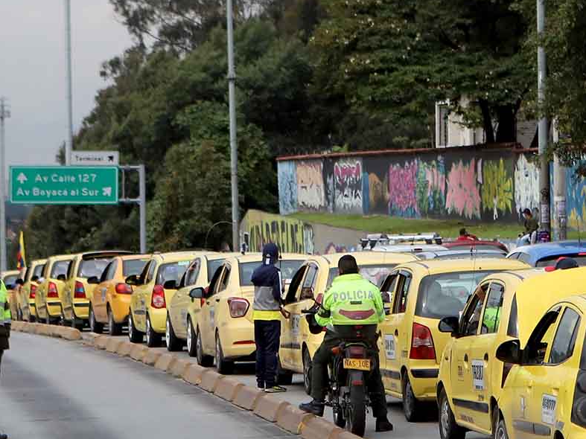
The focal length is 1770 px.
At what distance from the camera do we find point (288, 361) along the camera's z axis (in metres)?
21.7

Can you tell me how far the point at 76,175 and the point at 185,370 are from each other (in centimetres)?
4235

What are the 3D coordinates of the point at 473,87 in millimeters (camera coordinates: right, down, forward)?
(5637, -4136, 55495)

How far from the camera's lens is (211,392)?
22.0 metres

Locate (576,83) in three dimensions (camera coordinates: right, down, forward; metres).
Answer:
(6.03, -2.89, 37.64)

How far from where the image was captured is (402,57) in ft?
184

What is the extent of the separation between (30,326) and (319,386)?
25989 mm

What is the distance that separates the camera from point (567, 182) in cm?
4743

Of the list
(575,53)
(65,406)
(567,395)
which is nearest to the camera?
(567,395)

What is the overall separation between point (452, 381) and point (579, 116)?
74.3ft

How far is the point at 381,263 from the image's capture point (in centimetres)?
2067

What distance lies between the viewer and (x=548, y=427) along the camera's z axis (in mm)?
11320

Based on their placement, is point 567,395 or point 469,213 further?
point 469,213

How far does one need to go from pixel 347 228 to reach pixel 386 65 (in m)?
5.48

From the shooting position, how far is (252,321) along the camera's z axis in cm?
2409

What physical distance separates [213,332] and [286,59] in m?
52.1

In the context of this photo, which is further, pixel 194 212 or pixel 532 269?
pixel 194 212

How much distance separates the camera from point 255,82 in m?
75.2

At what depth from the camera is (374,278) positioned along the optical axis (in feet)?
67.7

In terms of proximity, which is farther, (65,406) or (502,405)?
(65,406)

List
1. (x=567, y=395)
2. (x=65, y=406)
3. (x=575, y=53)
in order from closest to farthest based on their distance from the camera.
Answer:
(x=567, y=395), (x=65, y=406), (x=575, y=53)

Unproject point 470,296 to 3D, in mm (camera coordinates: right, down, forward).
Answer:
(1674, 728, 16716)

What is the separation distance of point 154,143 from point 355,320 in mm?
63294
